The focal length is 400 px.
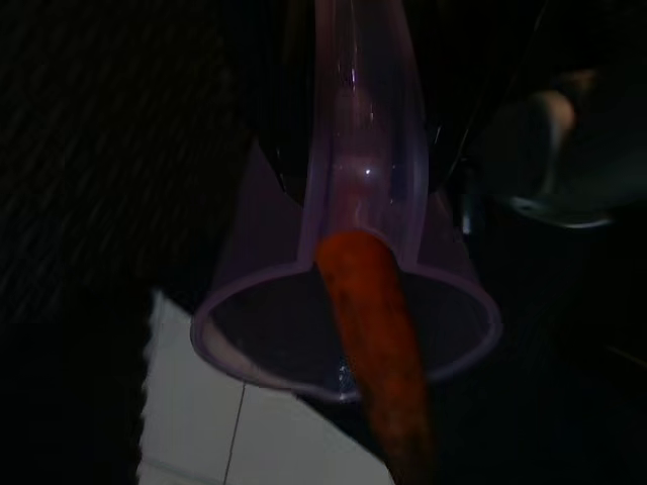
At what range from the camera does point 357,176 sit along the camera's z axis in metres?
0.070

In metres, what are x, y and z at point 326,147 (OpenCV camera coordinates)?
(0.001, -0.018, 0.070)

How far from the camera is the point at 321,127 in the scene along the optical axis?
0.070 m

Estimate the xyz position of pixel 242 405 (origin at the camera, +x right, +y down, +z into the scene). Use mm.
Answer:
(-135, 262, 675)

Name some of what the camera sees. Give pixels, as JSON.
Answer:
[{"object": "carrot", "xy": [379, 345]}, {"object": "clear purple-tinted plastic cup", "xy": [267, 238]}]

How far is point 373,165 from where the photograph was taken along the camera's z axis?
7.0 cm

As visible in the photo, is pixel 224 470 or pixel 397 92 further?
pixel 224 470

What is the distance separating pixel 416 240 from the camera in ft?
0.242

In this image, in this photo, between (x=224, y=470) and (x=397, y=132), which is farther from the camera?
(x=224, y=470)

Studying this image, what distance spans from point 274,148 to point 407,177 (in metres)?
0.025

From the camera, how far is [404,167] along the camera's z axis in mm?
71

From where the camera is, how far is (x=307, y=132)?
0.070 m

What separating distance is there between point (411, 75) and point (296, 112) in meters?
0.021

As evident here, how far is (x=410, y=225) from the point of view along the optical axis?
7.3cm

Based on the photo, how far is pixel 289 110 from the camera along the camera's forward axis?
69mm
